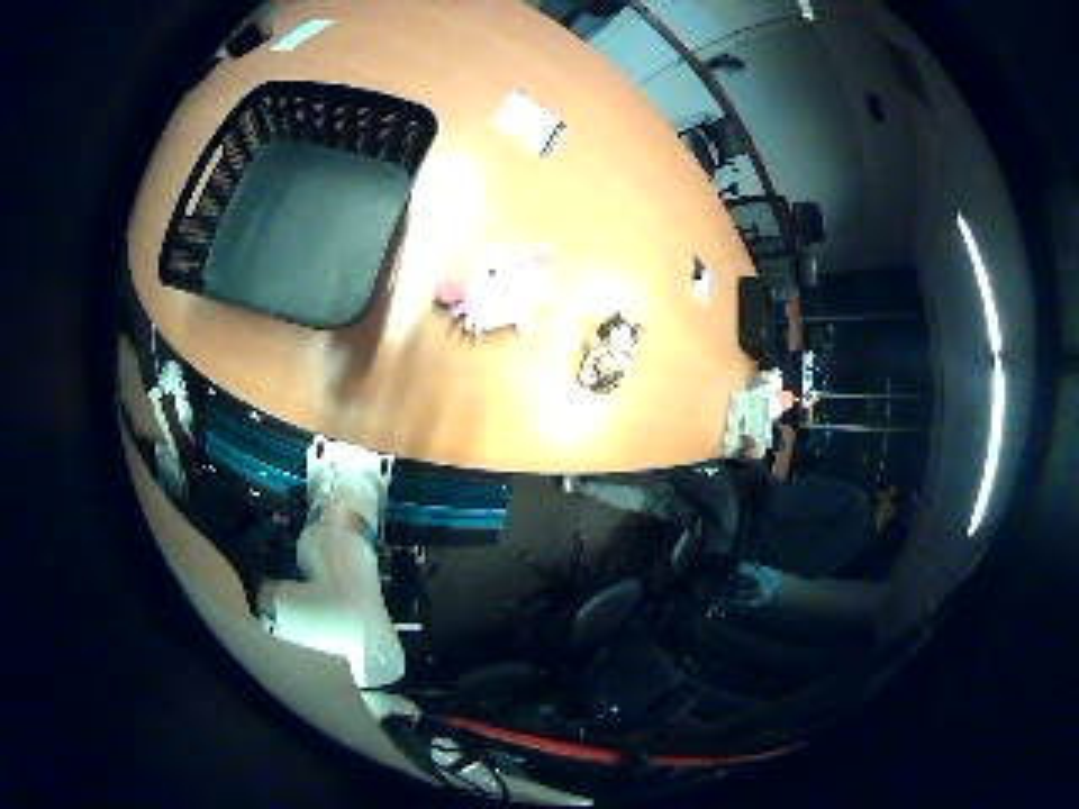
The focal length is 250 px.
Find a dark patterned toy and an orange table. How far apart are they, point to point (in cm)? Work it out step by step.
Dark patterned toy: at (608, 352), depth ~ 50.4 cm
Orange table: at (507, 406), depth ~ 42.3 cm
Offset across the image ~ 20.8 cm
Depth offset = 50.4 - 42.3 = 8.1 cm
Distance = sqrt(offset across the image**2 + depth offset**2) = sqrt(20.8**2 + 8.1**2) = 22.3 cm
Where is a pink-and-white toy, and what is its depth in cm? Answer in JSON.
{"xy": [490, 291], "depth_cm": 32.4}
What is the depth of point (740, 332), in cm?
114.2
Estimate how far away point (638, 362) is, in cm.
64.1
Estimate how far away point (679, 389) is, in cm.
77.2
